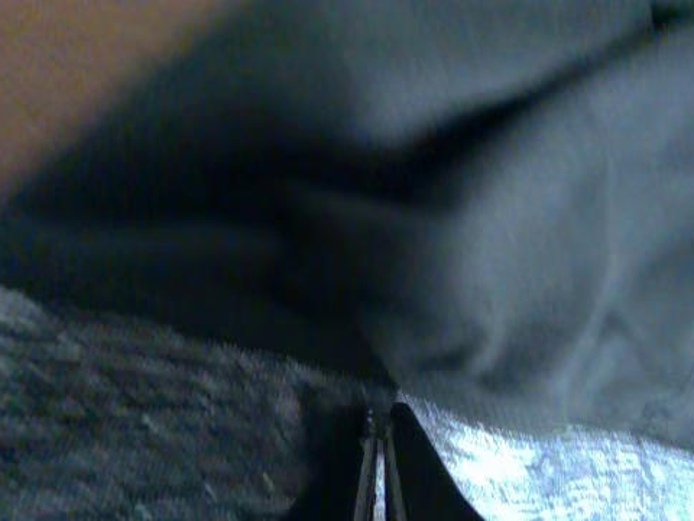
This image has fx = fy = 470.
Operator: camera to the surface at (198, 481) distance pls
A: 20.6 cm
B: 14.0 cm
C: 9.6 cm
Robot: C
Operator: Tell me the distance from the camera to the surface at (356, 201).
A: 24.1 cm
B: 51.2 cm
C: 11.3 cm
D: 108.9 cm
Robot: C
Operator: Please tell me the depth of the surface at (204, 352) as seen from the camera.
A: 10.1 cm
B: 6.4 cm
C: 25.1 cm
D: 15.9 cm
Robot: A
Operator: Camera distance of the surface at (252, 329)?
A: 2.3 cm
B: 1.1 cm
C: 10.5 cm
D: 4.9 cm
Robot: C
Operator: How far is the surface at (356, 201) away from the surface at (29, 119)?
A: 11.2 cm
B: 6.6 cm
Robot: B
Operator: I'd like the distance from the camera to the surface at (473, 125).
A: 4.7 cm
B: 7.6 cm
C: 12.4 cm
D: 2.9 cm
Robot: C
Operator: i need the depth for the surface at (29, 119)
A: 8.7 cm
B: 14.5 cm
C: 40.3 cm
D: 24.2 cm
Robot: A
Operator: what is distance of the surface at (207, 133) to the camera
A: 21.2 cm
B: 10.2 cm
C: 14.7 cm
Robot: B
